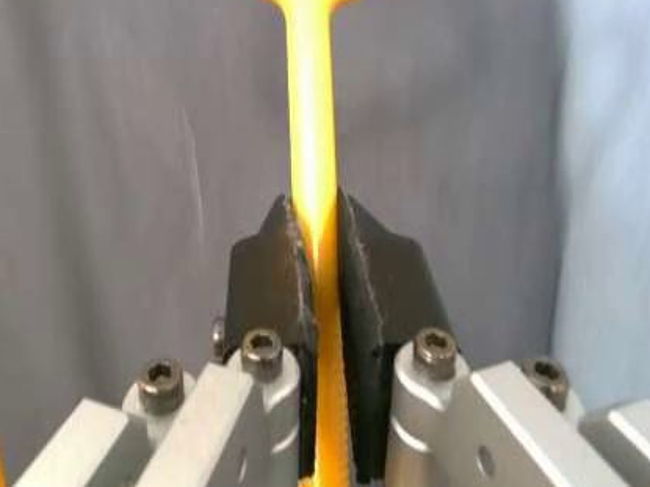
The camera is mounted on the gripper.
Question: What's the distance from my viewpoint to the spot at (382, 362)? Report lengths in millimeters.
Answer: 93 millimeters.

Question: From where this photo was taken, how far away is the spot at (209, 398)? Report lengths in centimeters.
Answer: Looks like 7.3 centimeters.

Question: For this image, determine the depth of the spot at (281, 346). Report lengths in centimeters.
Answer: Its depth is about 8.5 centimeters.

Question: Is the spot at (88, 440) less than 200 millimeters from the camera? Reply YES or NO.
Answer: YES

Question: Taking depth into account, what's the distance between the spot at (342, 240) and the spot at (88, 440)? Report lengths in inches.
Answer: That's roughly 2.7 inches.

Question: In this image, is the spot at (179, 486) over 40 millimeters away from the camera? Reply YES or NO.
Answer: YES

